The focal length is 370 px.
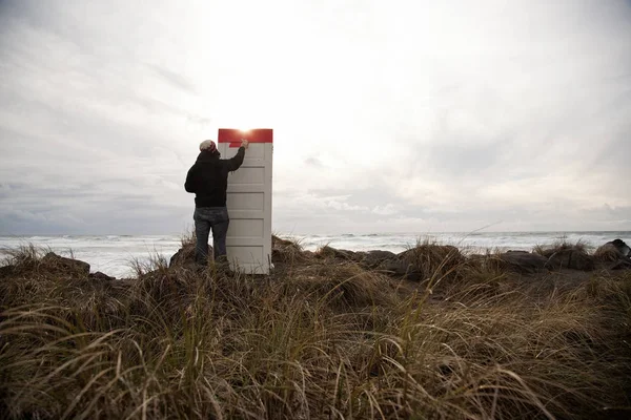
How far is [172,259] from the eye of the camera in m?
7.54

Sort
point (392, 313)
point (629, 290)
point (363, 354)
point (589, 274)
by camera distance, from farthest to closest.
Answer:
point (589, 274) > point (629, 290) > point (392, 313) > point (363, 354)

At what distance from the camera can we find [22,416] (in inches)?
73.2

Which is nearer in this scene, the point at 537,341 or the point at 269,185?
the point at 537,341

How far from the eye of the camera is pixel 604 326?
399 cm

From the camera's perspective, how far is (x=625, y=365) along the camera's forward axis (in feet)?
9.76

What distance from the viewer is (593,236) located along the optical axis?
30.5 m

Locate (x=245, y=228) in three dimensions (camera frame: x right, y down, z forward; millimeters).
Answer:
(-1238, 326, 6484)

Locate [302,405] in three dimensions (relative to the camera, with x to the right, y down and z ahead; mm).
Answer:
(-67, 998, 1863)

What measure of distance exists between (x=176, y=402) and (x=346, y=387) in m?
0.94

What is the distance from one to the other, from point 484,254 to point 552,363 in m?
5.92

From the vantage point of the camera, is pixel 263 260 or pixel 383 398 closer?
pixel 383 398

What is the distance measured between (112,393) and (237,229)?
478 centimetres

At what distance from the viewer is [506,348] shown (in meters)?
2.85

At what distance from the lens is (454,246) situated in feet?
25.8

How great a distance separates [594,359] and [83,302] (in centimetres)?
515

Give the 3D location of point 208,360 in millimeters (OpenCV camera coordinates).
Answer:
(-691, 977, 2371)

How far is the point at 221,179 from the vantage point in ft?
19.4

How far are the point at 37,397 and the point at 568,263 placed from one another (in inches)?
392

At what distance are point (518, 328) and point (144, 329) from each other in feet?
11.1

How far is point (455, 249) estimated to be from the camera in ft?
24.5

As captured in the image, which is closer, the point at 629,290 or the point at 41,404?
the point at 41,404

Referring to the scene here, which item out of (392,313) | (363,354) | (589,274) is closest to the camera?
(363,354)
